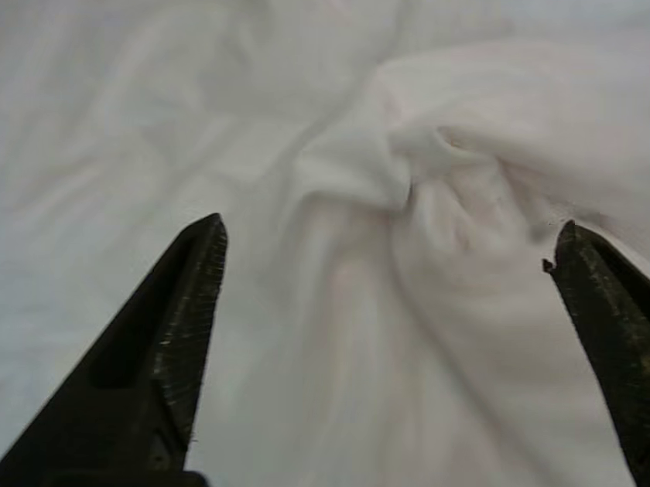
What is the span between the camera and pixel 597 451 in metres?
0.34

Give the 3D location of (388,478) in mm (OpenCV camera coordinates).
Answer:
(50, 188, 389)

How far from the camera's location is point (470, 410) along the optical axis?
1.257 feet

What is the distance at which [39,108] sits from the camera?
2.182 feet

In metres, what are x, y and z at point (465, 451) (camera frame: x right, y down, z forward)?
(0.108, 0.162, 0.374)

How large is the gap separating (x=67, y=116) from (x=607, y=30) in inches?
24.35

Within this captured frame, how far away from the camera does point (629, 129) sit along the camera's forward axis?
0.43m

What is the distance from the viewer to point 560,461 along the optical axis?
34.5 centimetres

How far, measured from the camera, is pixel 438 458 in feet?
1.25

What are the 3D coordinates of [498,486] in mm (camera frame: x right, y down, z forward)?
(129, 181, 357)

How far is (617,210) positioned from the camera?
40.4 centimetres

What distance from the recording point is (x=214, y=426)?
17.54 inches

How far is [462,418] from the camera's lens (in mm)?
383
